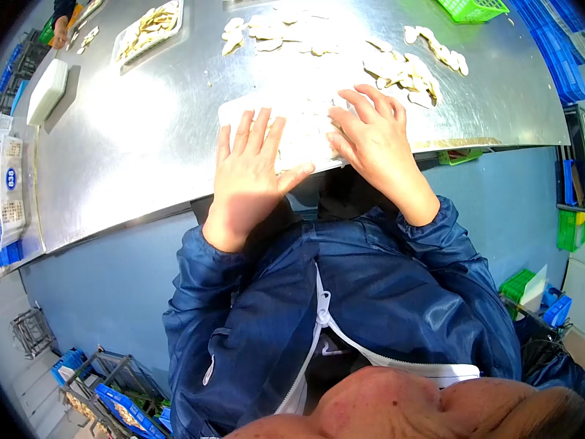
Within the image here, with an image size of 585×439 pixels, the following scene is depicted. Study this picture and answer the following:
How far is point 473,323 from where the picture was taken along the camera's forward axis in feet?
0.44

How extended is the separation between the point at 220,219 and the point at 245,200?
4.0 cm

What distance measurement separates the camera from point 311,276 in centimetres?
21.7

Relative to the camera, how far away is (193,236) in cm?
28.9

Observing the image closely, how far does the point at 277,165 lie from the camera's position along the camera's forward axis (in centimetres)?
33.5

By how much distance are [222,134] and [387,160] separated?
22.8 cm

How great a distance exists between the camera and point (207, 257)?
0.27m

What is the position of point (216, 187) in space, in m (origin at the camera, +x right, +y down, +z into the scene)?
(-0.102, -0.043, 0.289)

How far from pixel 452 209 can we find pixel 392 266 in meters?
0.14

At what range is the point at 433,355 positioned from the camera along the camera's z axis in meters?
0.11

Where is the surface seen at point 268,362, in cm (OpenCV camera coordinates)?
(-1.7, 9.3, 12.5)

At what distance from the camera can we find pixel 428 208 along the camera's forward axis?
0.838 ft

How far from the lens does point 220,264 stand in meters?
0.27

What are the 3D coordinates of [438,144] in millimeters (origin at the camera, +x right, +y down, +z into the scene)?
(256, -135, 322)

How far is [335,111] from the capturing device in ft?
0.93

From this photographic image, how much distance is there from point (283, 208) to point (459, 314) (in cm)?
37.9

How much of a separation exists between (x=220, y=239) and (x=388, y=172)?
0.22 meters
